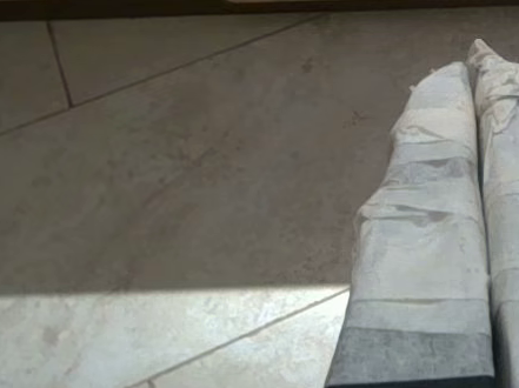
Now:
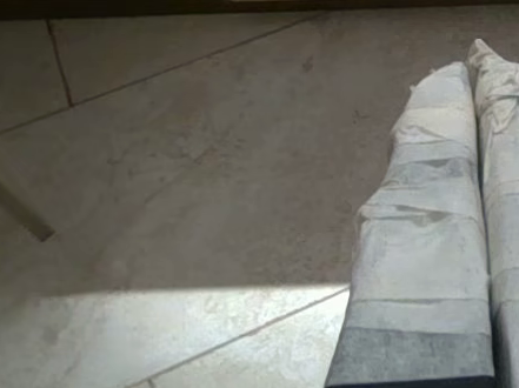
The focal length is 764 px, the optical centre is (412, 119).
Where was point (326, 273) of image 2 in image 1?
[326, 274]
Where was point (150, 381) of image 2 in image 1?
[149, 382]
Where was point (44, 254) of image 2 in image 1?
[43, 255]
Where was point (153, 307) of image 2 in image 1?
[153, 308]
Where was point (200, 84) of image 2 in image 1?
[200, 85]
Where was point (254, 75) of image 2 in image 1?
[254, 77]
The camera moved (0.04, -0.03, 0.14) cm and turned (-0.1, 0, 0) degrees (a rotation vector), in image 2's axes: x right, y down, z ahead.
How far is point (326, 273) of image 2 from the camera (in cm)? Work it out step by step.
In image 1: (326, 274)
Lens distortion: small
Corrected for the turn = (326, 274) rotated by (0.1, 0, 0) degrees = (326, 273)
Disparity in x = 326 − 326 = 0 px, too small to triangulate
Estimated depth ≈ 75.2 cm
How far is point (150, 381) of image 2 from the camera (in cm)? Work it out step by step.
In image 1: (149, 382)
Lens distortion: small
Corrected for the turn = (149, 382) rotated by (0.1, 0, 0) degrees = (149, 381)
Disparity in x = 149 − 150 = -1 px, too small to triangulate
Estimated depth ≈ 70.0 cm
